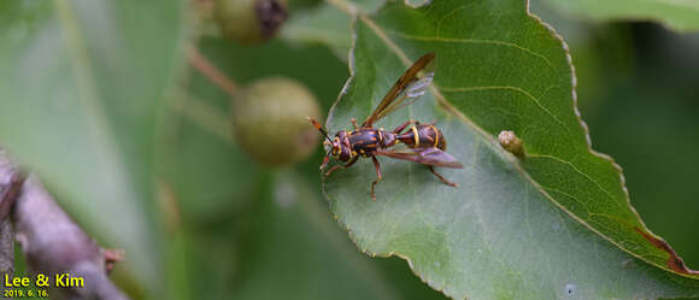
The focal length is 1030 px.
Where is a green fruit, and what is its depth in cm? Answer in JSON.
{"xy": [276, 121], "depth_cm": 12.4}
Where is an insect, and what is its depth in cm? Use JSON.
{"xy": [404, 134], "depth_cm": 10.8}
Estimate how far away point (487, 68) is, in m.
0.10
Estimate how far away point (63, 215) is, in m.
0.09
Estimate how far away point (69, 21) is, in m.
0.09
